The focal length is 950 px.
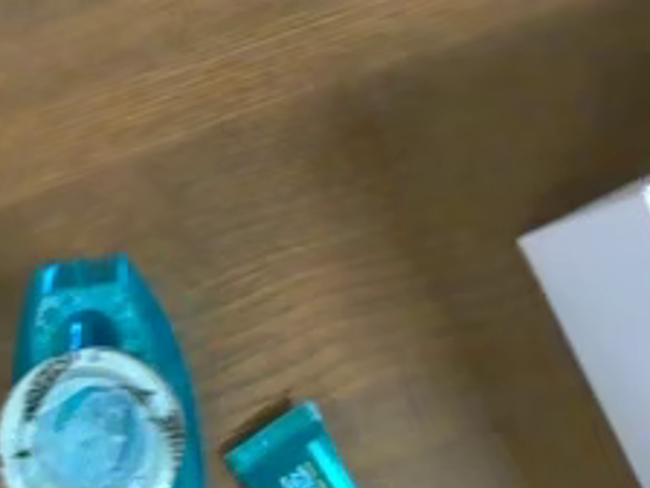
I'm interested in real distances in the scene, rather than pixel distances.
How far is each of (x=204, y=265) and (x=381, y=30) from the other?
11.3 centimetres

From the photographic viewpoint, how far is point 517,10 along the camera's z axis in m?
0.372

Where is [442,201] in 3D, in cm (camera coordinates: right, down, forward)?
(4.2, -1.6, 35.6)

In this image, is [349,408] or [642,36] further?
[642,36]

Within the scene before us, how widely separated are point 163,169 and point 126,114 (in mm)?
25

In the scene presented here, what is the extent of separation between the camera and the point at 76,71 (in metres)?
0.343

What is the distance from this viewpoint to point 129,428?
0.157 metres

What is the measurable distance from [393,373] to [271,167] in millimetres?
87

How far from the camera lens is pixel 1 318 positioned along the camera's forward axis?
326 millimetres

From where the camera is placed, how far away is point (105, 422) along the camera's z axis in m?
0.157

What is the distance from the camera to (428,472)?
342mm

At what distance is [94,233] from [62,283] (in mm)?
135

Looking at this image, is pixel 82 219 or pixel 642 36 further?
pixel 642 36

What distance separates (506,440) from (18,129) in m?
0.209

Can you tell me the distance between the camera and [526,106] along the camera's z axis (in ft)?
1.203

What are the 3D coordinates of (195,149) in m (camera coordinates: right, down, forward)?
(-0.048, -0.035, 0.344)

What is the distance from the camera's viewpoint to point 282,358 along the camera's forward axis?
1.113 ft

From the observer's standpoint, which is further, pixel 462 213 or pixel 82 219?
pixel 462 213

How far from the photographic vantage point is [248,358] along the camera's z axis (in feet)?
1.107

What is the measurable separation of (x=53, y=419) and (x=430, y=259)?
0.215 meters

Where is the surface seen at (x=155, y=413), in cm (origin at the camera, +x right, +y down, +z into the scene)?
(-2.9, 2.9, 15.9)
